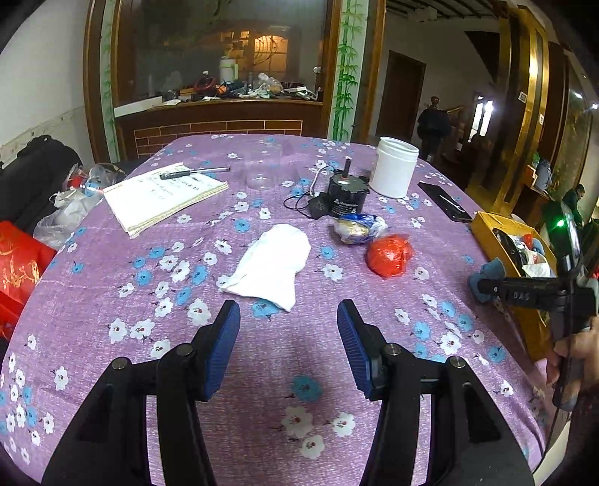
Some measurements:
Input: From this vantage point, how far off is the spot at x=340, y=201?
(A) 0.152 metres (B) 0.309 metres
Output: B
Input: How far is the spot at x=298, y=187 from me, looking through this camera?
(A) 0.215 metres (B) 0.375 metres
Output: B
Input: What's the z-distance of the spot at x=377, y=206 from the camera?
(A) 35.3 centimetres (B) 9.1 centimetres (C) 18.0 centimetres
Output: A
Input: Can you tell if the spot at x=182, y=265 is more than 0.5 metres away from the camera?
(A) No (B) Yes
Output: A
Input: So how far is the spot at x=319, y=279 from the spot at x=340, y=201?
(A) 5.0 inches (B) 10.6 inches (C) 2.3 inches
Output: A
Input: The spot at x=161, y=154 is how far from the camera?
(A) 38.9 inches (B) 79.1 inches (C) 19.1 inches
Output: C
